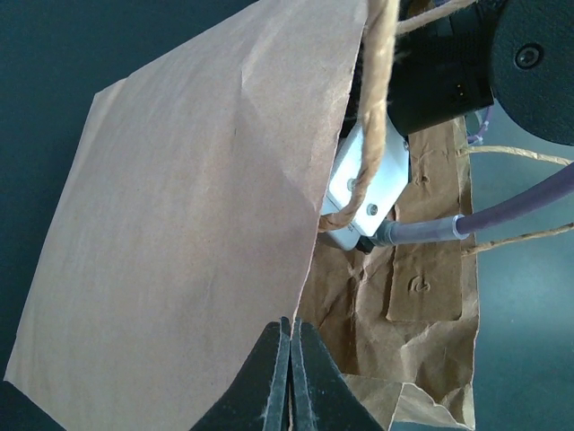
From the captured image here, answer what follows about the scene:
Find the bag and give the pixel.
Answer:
(178,224)

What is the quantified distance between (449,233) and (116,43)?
0.488m

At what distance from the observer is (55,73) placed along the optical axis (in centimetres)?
42.8

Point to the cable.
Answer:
[511,211]

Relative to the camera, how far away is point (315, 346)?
0.075 metres

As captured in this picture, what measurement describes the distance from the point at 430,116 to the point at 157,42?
0.427 m

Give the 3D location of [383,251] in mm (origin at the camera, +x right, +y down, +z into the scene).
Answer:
(68, 24, 252)

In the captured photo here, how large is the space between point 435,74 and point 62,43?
1.568 ft

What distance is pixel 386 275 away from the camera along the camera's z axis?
248 mm

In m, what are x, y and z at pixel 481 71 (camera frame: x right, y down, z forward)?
(0.087, -0.066, 0.157)

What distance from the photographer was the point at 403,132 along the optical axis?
0.625 feet

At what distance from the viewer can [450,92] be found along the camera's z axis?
166mm

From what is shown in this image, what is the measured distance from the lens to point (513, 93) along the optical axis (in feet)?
0.322

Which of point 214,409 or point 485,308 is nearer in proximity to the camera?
point 214,409

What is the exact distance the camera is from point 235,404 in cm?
5.5

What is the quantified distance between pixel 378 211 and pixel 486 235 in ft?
1.250

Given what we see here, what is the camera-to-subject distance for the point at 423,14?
154 millimetres

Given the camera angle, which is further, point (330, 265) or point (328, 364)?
point (330, 265)
